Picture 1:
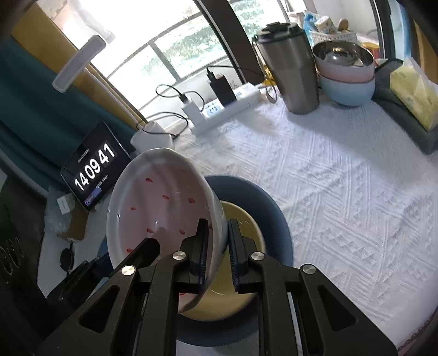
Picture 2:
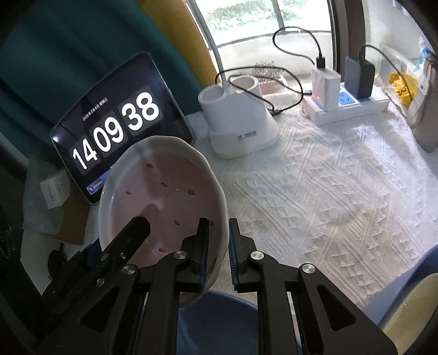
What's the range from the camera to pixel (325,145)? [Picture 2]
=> 19.3 centimeters.
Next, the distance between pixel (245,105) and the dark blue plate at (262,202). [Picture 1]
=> 28.9 centimeters.
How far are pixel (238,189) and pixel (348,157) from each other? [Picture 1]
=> 17.6 centimeters.
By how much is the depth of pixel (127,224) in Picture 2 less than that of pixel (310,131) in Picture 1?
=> 12.9 centimeters.
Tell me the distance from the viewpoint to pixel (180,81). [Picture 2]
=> 23.3 centimeters.
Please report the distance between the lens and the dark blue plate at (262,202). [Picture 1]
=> 13.5 centimeters.
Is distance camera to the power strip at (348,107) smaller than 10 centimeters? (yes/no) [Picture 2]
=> No.
